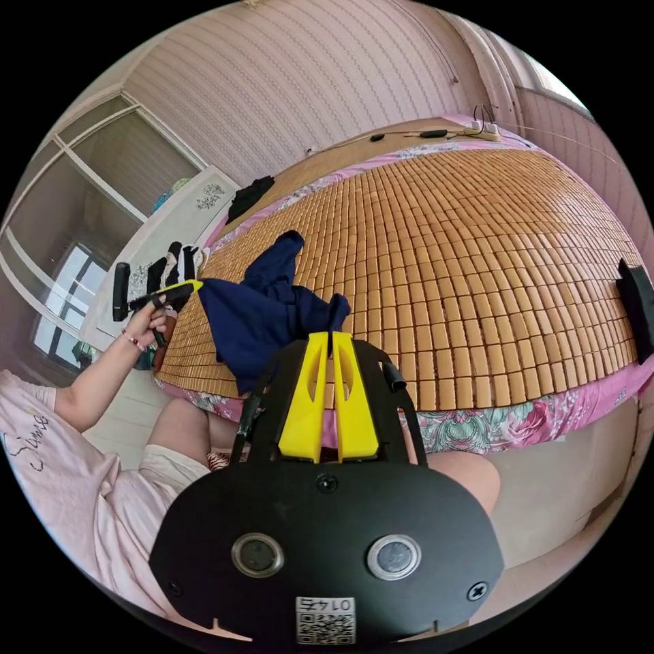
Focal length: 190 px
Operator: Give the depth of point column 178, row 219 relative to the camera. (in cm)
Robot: That's 100.7 centimeters.
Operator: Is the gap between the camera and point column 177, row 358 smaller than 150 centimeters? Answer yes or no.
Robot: yes
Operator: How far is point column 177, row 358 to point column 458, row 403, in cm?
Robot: Looks like 85.9 centimeters.
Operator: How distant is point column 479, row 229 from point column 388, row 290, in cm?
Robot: 22.3 centimeters or so.
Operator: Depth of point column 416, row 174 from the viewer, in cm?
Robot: The depth is 41.6 centimeters.
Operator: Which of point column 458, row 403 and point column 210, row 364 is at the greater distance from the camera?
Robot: Point column 210, row 364, by depth.
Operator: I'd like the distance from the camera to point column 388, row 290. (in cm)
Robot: Approximately 29.5 centimeters.
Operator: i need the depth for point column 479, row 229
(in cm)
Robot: Maybe 25.4 centimeters.
